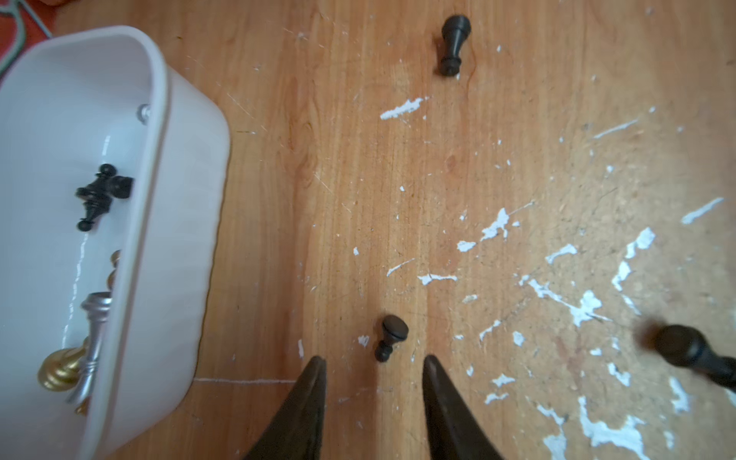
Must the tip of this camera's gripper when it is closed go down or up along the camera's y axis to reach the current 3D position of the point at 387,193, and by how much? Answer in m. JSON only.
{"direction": "up", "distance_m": 0.068}

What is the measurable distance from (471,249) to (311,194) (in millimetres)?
108

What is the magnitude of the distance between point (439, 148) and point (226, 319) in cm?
18.1

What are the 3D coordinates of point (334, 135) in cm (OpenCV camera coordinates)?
(-2.6, -5.6, 18.0)

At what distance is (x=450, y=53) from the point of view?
0.155 m

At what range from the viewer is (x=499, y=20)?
0.524 feet

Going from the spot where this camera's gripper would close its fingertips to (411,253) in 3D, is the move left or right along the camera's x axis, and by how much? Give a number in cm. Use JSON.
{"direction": "right", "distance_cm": 2.3}

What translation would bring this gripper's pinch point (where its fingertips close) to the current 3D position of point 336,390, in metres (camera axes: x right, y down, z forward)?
(-0.022, 0.044, 0.060)

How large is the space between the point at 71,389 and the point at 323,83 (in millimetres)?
269

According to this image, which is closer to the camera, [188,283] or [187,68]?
[188,283]

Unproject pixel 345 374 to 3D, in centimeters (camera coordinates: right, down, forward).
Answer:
(-1.6, 8.6, 15.5)

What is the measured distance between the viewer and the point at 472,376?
0.137m

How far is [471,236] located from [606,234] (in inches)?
2.52

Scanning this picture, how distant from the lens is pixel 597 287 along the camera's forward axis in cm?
12.8

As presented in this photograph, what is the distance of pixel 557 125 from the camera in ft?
0.468

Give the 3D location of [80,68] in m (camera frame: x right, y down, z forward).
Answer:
(-0.214, -0.105, 0.188)

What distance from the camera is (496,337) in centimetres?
13.7

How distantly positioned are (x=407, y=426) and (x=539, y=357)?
0.257 ft

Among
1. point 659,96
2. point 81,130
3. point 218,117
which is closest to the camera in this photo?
point 659,96

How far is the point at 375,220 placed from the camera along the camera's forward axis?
16.3 centimetres

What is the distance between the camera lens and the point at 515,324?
0.444ft

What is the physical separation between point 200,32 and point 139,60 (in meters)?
0.082

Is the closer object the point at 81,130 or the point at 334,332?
the point at 334,332

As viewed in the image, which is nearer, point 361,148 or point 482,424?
point 482,424

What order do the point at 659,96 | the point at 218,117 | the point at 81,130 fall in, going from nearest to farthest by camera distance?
the point at 659,96 < the point at 218,117 < the point at 81,130

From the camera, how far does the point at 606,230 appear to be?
5.12 inches

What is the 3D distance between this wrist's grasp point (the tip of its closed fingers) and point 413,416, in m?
0.072
